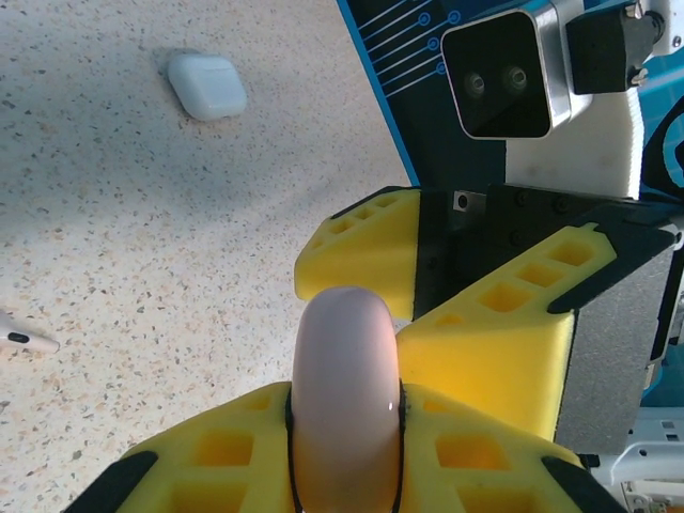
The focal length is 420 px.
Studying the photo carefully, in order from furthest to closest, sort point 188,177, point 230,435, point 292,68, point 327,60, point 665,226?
point 327,60
point 292,68
point 188,177
point 665,226
point 230,435

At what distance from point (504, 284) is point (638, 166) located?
0.081 metres

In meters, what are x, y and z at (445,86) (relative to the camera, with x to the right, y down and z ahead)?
(0.155, -0.256, 0.624)

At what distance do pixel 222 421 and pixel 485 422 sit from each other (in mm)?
45

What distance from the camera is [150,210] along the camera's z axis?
23.9 cm

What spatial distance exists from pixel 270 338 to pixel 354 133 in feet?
1.005

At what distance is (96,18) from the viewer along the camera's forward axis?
0.244 m

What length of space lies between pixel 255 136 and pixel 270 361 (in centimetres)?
18.2

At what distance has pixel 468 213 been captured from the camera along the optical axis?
7.40 inches

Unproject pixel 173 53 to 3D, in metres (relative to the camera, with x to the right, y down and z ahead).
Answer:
(-0.118, -0.141, 0.289)

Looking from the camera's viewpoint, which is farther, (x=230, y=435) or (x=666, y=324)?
(x=666, y=324)

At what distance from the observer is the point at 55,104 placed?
20.9cm

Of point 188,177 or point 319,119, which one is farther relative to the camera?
point 319,119

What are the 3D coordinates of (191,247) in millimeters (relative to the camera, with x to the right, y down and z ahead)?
(-93, -5, 258)

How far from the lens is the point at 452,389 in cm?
9.6

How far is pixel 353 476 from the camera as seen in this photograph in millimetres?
67

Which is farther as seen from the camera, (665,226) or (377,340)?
(665,226)

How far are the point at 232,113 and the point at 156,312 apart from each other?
15.6 cm

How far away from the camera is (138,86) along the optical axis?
0.256m

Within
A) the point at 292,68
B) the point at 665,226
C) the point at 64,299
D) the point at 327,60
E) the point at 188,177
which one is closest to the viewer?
the point at 665,226

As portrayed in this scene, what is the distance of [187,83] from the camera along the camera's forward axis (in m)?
0.270

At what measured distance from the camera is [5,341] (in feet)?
0.516

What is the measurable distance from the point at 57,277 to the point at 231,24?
0.269 meters
